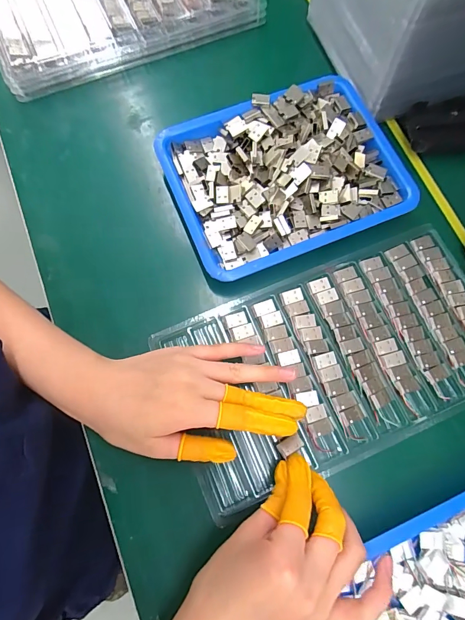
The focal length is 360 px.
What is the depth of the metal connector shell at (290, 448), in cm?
29.3
